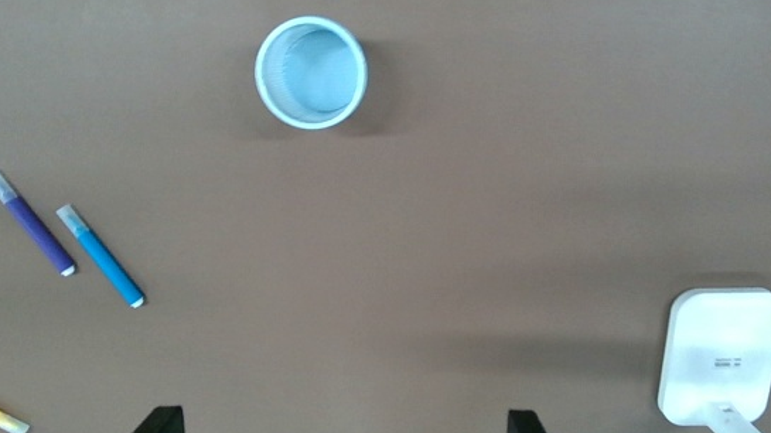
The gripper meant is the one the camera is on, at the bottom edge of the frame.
How far do I need to slide sideways to line up with the pale blue cup? Roughly is fine. Use a full sentence. Measured left/right from the fingertips, the pale blue cup sits 61 mm left.
In the eye-in-hand camera, how far vertically is the pale blue cup from the gripper's approach line? Roughly is fine. Use a full sentence. According to the wrist camera, the pale blue cup sits relative to the claw's center line at 175 mm up.
The pale blue cup: still ahead of the fingertips after they advance 860 mm in the direction they face? Answer yes or no. No.
